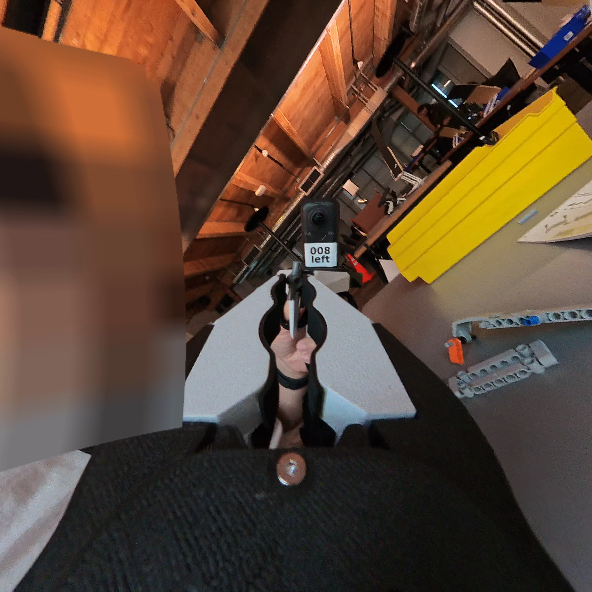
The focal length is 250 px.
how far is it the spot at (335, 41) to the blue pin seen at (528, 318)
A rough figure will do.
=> 5.2 metres
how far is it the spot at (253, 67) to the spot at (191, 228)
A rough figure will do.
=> 1.9 metres
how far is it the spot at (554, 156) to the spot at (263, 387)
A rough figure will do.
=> 0.5 metres
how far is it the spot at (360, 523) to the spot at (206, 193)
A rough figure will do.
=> 3.4 metres
